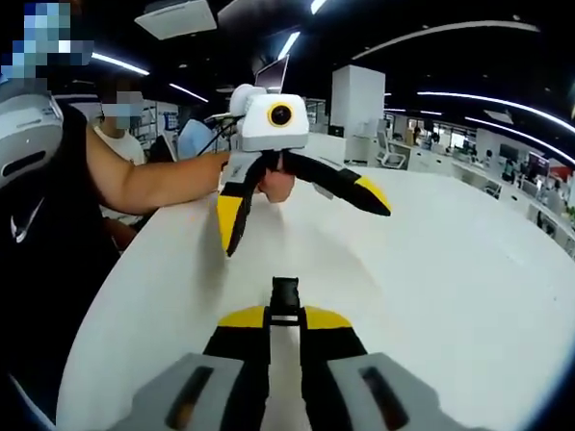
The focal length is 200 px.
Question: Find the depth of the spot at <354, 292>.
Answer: Its depth is about 167 mm.

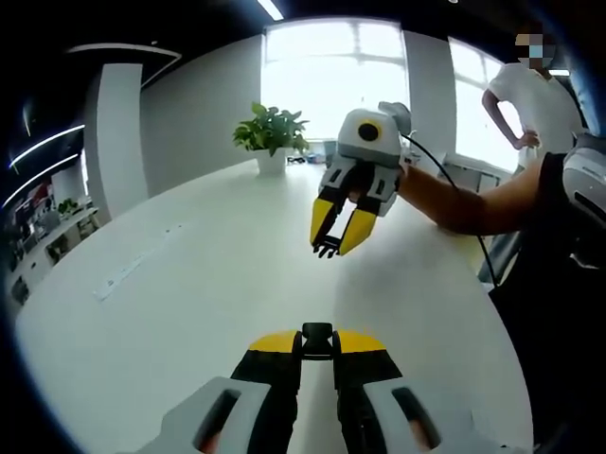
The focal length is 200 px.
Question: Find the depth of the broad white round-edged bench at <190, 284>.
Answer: Its depth is about 240 mm.

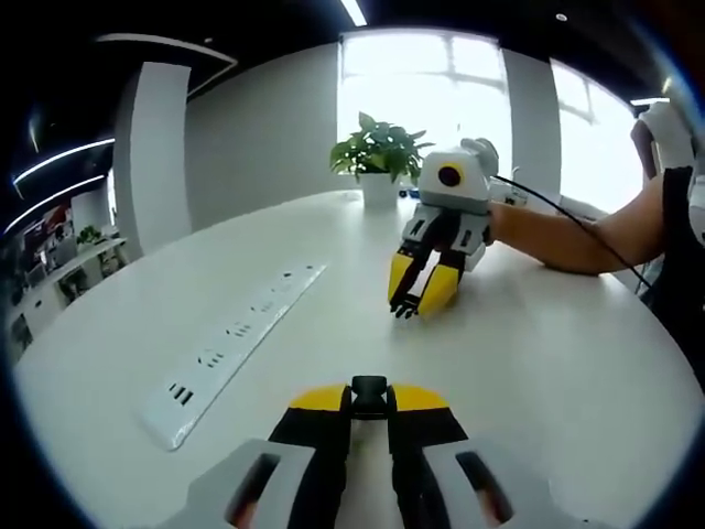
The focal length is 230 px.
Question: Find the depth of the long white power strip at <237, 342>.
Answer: Its depth is about 179 mm.

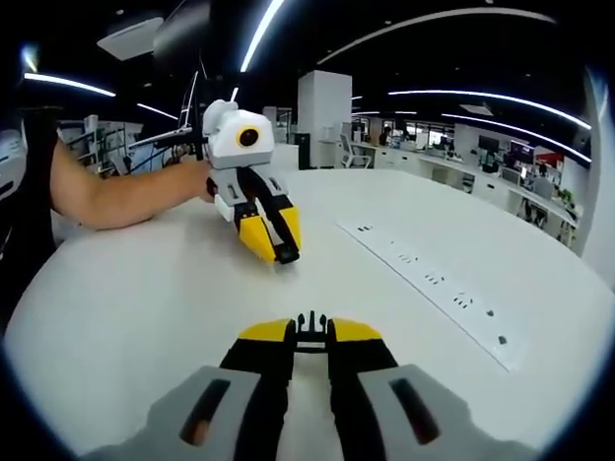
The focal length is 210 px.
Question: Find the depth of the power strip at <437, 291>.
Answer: Its depth is about 168 mm.

